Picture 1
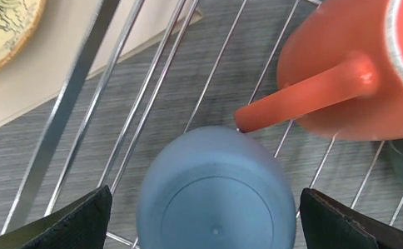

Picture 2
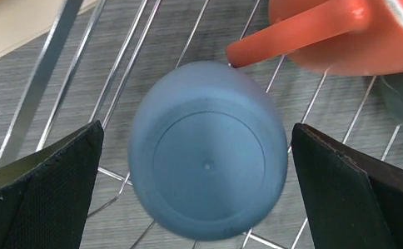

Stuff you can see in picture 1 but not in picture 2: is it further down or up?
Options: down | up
up
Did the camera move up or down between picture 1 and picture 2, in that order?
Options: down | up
down
